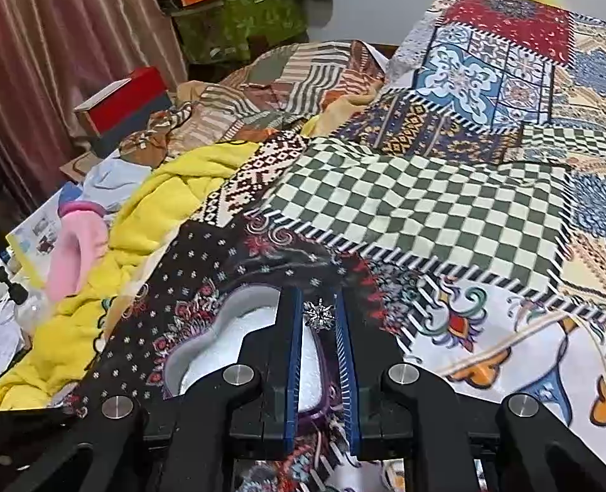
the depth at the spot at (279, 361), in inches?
3.5
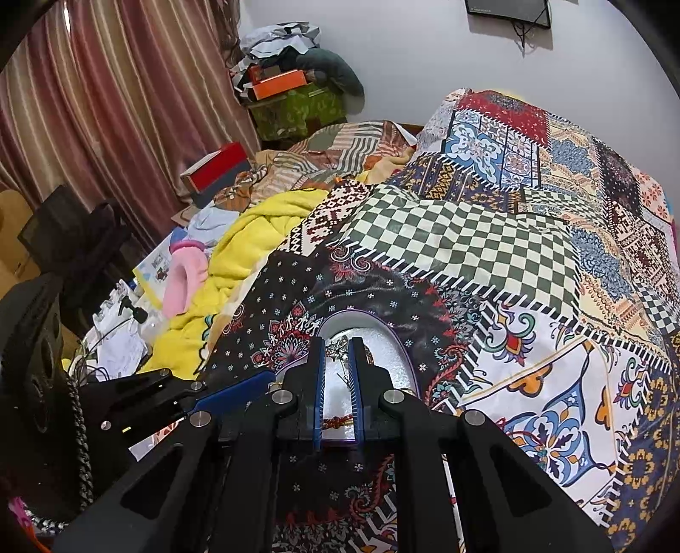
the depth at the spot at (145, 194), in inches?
47.2
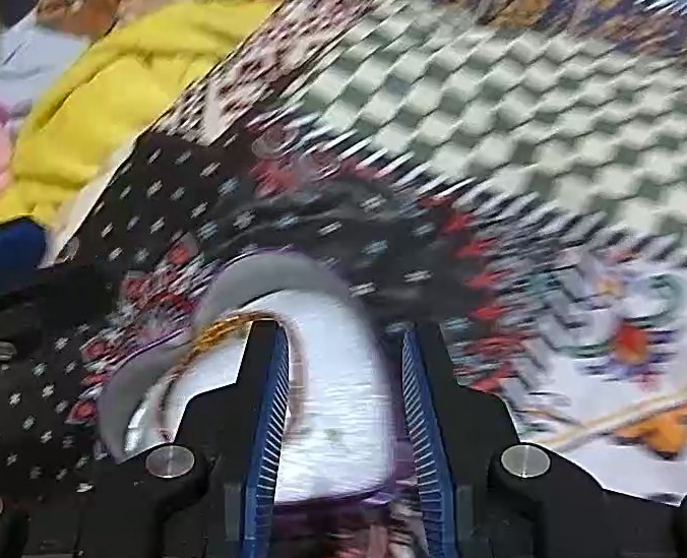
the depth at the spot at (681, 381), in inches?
7.7
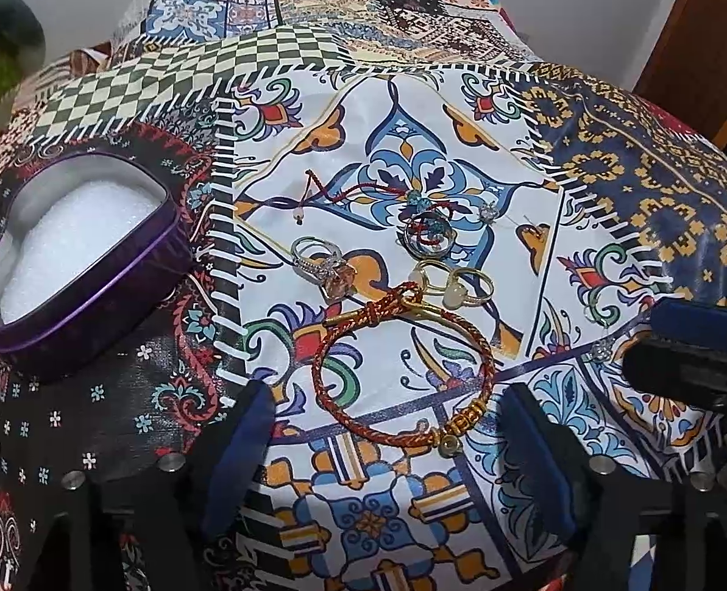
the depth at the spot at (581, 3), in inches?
45.7
